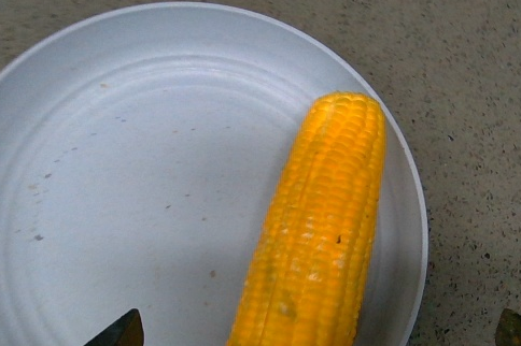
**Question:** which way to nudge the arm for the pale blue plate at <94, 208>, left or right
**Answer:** Pretty sure it's left.

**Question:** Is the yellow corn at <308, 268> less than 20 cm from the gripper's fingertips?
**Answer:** Yes

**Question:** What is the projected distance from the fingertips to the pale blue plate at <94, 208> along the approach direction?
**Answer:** The pale blue plate at <94, 208> is 11 cm ahead.

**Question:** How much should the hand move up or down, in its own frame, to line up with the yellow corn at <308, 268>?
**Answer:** The up/down offset of the yellow corn at <308, 268> from the tool axis, in the end effector's frame, is 3 cm down.

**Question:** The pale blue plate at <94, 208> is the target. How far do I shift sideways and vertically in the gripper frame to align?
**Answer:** The alignment correction needed for the pale blue plate at <94, 208> in the tool frame is 10 cm left and 3 cm down.

